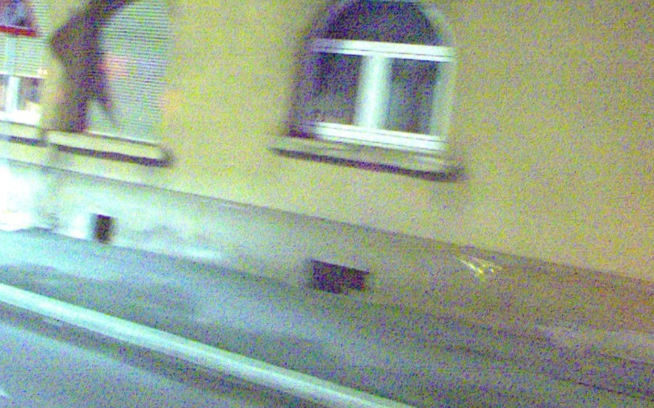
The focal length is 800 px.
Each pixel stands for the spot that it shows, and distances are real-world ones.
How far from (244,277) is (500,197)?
264 cm

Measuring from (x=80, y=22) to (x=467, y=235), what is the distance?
5.13 meters

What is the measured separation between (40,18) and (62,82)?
3.28ft

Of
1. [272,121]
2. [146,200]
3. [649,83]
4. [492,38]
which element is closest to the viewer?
[649,83]

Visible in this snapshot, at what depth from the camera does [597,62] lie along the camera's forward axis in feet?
23.3

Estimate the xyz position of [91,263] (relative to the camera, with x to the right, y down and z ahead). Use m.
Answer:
(-2.38, 0.58, 7.88)

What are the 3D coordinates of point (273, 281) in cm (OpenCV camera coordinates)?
(-57, 76, 819)

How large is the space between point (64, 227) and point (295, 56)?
346 centimetres

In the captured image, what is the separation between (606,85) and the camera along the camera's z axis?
23.2 ft

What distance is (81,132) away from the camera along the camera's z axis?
946 cm

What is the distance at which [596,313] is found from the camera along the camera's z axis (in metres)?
7.11

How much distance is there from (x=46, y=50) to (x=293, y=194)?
3.89 m

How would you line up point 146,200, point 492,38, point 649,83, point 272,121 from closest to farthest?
point 649,83 → point 492,38 → point 272,121 → point 146,200

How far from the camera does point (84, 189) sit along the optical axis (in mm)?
9139

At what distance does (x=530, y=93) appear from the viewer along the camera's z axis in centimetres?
731

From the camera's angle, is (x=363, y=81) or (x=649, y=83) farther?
(x=363, y=81)

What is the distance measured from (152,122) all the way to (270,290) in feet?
8.50

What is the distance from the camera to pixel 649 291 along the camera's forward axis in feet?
22.8

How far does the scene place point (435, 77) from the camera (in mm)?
8167

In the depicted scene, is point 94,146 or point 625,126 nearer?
point 625,126

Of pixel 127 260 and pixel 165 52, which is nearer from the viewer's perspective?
pixel 127 260

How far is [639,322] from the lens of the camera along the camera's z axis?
7005mm

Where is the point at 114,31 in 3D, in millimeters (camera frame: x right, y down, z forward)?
(-2562, -2004, 9251)
